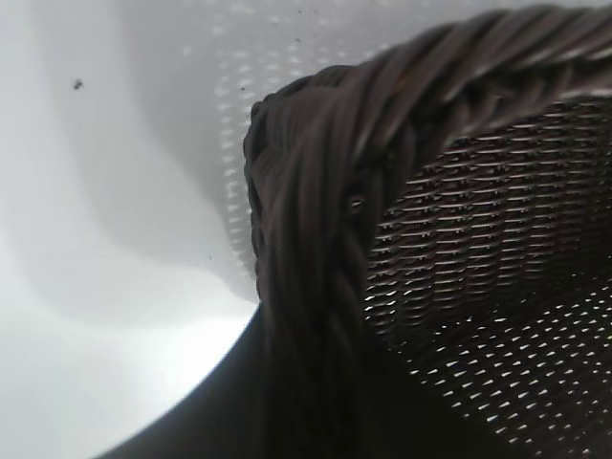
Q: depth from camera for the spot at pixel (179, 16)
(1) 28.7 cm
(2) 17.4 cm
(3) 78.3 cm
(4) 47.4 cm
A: 2
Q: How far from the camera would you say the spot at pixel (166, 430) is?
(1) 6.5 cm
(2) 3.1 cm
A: 1
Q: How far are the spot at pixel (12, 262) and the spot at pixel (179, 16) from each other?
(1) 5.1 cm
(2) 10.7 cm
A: 2
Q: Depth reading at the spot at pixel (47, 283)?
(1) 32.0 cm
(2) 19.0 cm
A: 2
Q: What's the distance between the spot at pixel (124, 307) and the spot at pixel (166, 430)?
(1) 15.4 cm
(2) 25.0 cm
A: 1
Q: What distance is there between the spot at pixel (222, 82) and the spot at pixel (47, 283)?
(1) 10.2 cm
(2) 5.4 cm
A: 1
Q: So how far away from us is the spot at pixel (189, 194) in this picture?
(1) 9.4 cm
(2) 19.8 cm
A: 2
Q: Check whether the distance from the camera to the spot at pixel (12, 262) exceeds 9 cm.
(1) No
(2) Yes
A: 2
